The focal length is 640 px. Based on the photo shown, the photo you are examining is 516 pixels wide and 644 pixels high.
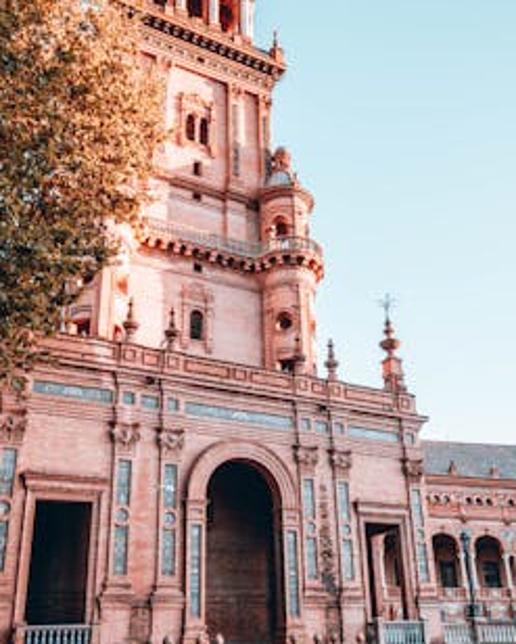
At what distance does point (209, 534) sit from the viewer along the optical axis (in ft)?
66.9

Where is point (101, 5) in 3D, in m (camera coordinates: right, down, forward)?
(-3.97, -7.93, 16.58)

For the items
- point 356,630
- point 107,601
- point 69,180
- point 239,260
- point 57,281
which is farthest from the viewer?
point 239,260

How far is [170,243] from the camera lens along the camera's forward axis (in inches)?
1031

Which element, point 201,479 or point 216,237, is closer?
point 201,479

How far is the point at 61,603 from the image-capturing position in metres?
18.0

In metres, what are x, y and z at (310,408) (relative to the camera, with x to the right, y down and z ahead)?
(1.68, 2.86, 20.92)

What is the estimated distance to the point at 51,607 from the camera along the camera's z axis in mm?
18228

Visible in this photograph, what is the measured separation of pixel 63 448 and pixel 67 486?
38.8 inches

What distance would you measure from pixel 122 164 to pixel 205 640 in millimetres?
12031

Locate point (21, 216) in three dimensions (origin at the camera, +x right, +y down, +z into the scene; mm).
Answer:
(-3877, -1708, 10527)

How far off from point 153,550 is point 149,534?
45 cm

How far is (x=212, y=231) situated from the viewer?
28332 mm

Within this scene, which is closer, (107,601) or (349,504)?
(107,601)

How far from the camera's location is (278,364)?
26235 mm

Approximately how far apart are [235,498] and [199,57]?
2106cm

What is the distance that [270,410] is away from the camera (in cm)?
2021

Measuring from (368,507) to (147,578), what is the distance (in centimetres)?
784

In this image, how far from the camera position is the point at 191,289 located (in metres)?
26.3

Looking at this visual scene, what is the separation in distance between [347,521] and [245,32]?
997 inches

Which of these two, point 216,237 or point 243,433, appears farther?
point 216,237

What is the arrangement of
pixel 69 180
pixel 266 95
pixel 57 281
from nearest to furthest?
1. pixel 57 281
2. pixel 69 180
3. pixel 266 95

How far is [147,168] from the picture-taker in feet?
51.5
